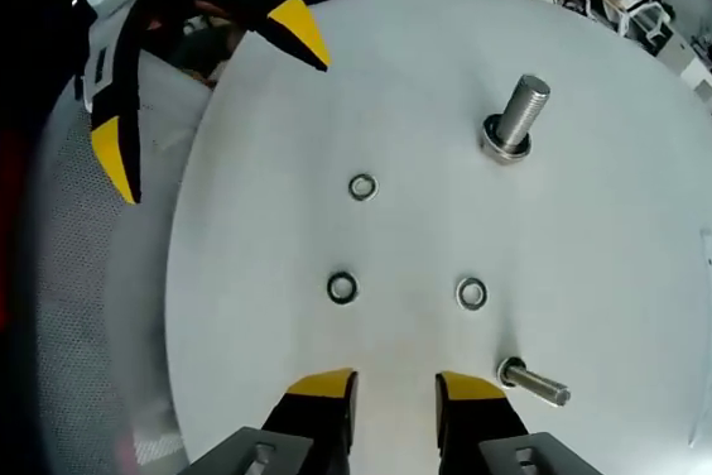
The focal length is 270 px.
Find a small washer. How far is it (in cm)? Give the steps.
Position in the image: (342, 286)
Endpoints: (342, 272), (342, 305)
Apparent size = 305 - 272 = 33 px
True size ≈ 1.9 cm
Depth = focal length × true size / apparent size = 270 × 1.9 / 33 = 15.5 cm
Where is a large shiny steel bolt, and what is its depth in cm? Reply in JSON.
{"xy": [505, 132], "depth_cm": 14.1}
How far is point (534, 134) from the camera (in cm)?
16.9
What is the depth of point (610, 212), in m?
0.154
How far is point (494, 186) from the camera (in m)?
0.161
